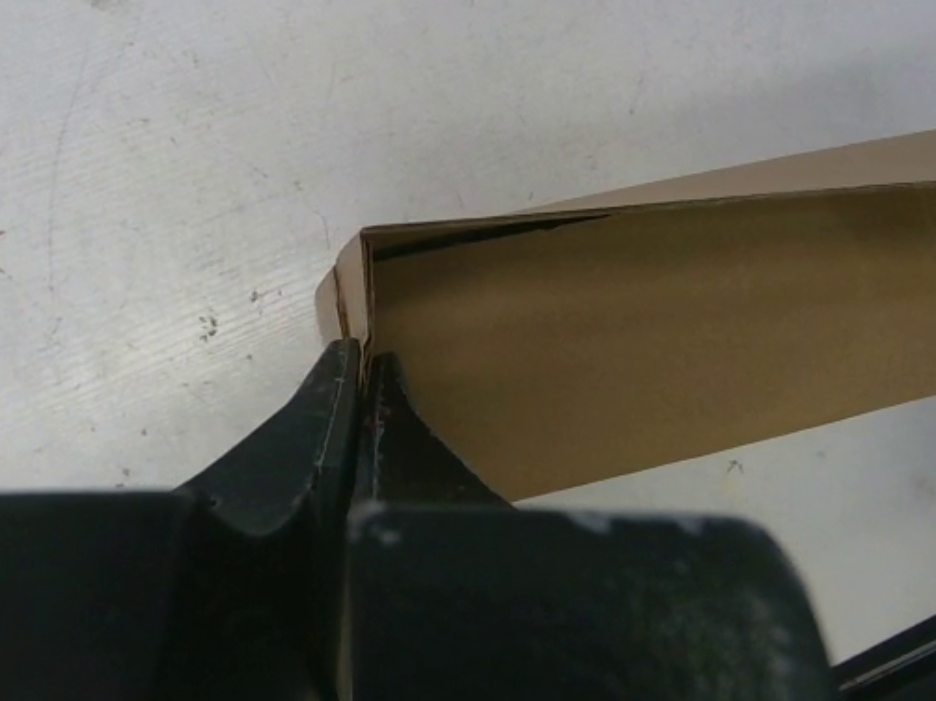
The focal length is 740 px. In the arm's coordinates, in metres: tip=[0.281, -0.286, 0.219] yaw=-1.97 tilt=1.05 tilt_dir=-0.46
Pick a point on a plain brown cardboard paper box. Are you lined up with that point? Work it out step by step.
Plain brown cardboard paper box: pixel (619, 332)
Spot straight below the gripper: (339, 385)
Error right in the picture ≈ 0.070 m
Error up in the picture ≈ 0.011 m
Picture right, in the arm's axes = (cos(yaw), sin(yaw)) = (cos(-1.97), sin(-1.97)) = (-0.389, -0.921)
Picture up, in the arm's axes = (-sin(yaw), cos(yaw)) = (0.921, -0.389)
Move = error right * picture right + error up * picture up = 0.070 * (-0.389, -0.921) + 0.011 * (0.921, -0.389) = (-0.017, -0.069) m
Goal = tip + move = (0.281, -0.286) + (-0.017, -0.069) = (0.264, -0.355) m
Length of the move = sqrt((-0.017)^2 + (-0.069)^2) = 0.071 m
Lined up (within 0.02 m)? 0.071 >= 0.02, so no
